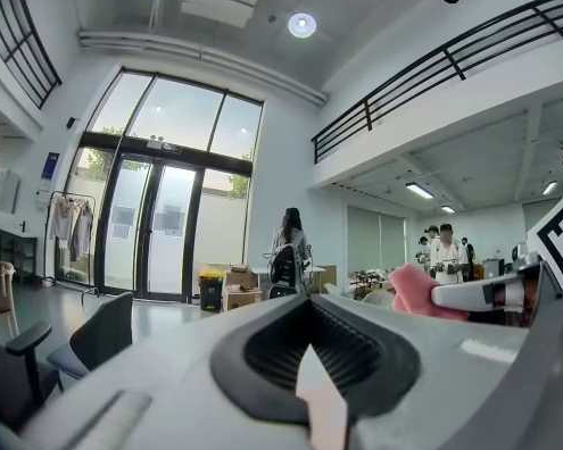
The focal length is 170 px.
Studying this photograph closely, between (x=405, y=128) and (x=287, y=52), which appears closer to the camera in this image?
(x=405, y=128)

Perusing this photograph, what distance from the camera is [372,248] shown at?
4012 mm

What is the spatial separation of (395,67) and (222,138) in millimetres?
3219

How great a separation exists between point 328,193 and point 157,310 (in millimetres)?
3608

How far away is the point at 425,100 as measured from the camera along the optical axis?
124.0 centimetres

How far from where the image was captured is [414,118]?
139.8 centimetres

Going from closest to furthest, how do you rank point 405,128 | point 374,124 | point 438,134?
point 438,134 → point 405,128 → point 374,124

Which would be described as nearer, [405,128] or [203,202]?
[405,128]

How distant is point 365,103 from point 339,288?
353.1 cm

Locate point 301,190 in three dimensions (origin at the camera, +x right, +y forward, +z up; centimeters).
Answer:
(39.0, 327.0, 67.2)

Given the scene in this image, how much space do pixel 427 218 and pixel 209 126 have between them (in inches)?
258.85

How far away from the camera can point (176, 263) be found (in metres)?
2.582

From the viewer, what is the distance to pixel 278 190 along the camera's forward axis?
3087 millimetres

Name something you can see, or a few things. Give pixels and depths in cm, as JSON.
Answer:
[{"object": "pink cloth", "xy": [416, 286], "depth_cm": 17.6}]

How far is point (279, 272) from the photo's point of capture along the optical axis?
1.727 metres

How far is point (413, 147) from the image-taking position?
5.149ft

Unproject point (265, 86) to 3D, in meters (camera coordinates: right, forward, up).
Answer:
(-0.426, 3.063, 2.938)

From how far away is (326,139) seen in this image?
313.7 cm
